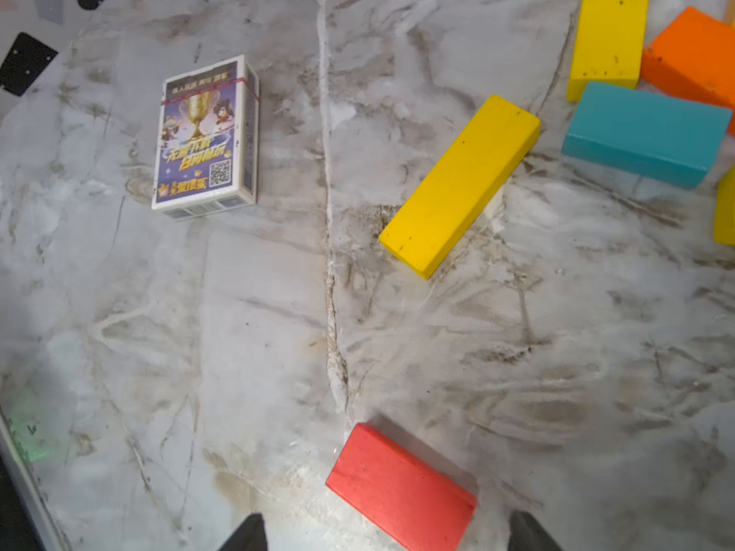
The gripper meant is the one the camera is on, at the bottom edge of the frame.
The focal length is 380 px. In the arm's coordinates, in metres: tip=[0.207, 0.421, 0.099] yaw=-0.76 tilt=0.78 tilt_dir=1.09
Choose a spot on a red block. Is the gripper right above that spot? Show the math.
Red block: pixel (402, 497)
Where the gripper would land: (432, 496)
Error right in the picture ≈ -0.012 m
Error up in the picture ≈ 0.000 m
Picture right, in the arm's axes = (cos(yaw), sin(yaw)) = (cos(-0.76), sin(-0.76)) = (0.725, -0.689)
Picture up, in the arm's axes = (-sin(yaw), cos(yaw)) = (0.689, 0.725)
Move = error right · picture right + error up · picture up = -0.012 · (0.725, -0.689) + 0.000 · (0.689, 0.725) = (-0.009, 0.008) m
Target = tip + move = (0.207, 0.421) + (-0.009, 0.008) = (0.198, 0.429) m
Distance to move = √((-0.009)² + 0.008²) = 0.012 m
Lined up (within 0.02 m)? 0.012 < 0.02, so yes
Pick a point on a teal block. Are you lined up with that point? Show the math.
Teal block: pixel (644, 133)
Where the gripper would land: (432, 496)
Error right in the picture ≈ 0.099 m
Error up in the picture ≈ 0.144 m
Picture right, in the arm's axes = (cos(yaw), sin(yaw)) = (cos(-0.76), sin(-0.76)) = (0.725, -0.689)
Picture up, in the arm's axes = (-sin(yaw), cos(yaw)) = (0.689, 0.725)
Move = error right · picture right + error up · picture up = 0.099 · (0.725, -0.689) + 0.144 · (0.689, 0.725) = (0.171, 0.036) m
Target = tip + move = (0.207, 0.421) + (0.171, 0.036) = (0.378, 0.457) m
Distance to move = √(0.171² + 0.036²) = 0.175 m
Lined up (within 0.02 m)? 0.175 ≥ 0.02, so no
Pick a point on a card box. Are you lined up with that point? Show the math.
Card box: pixel (206, 133)
Where the gripper would land: (432, 496)
Error right in the picture ≈ -0.130 m
Error up in the picture ≈ 0.185 m
Picture right, in the arm's axes = (cos(yaw), sin(yaw)) = (cos(-0.76), sin(-0.76)) = (0.725, -0.689)
Picture up, in the arm's axes = (-sin(yaw), cos(yaw)) = (0.689, 0.725)
Move = error right · picture right + error up · picture up = -0.130 · (0.725, -0.689) + 0.185 · (0.689, 0.725) = (0.033, 0.224) m
Target = tip + move = (0.207, 0.421) + (0.033, 0.224) = (0.240, 0.645) m
Distance to move = √(0.033² + 0.224²) = 0.226 m
Lined up (within 0.02 m)? 0.226 ≥ 0.02, so no
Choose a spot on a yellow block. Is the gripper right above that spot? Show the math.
Yellow block: pixel (460, 187)
Where the gripper would land: (432, 496)
Error right in the picture ≈ 0.017 m
Error up in the picture ≈ 0.131 m
Picture right, in the arm's axes = (cos(yaw), sin(yaw)) = (cos(-0.76), sin(-0.76)) = (0.725, -0.689)
Picture up, in the arm's axes = (-sin(yaw), cos(yaw)) = (0.689, 0.725)
Move = error right · picture right + error up · picture up = 0.017 · (0.725, -0.689) + 0.131 · (0.689, 0.725) = (0.103, 0.083) m
Target = tip + move = (0.207, 0.421) + (0.103, 0.083) = (0.310, 0.504) m
Distance to move = √(0.103² + 0.083²) = 0.132 m
Lined up (within 0.02 m)? 0.132 ≥ 0.02, so no
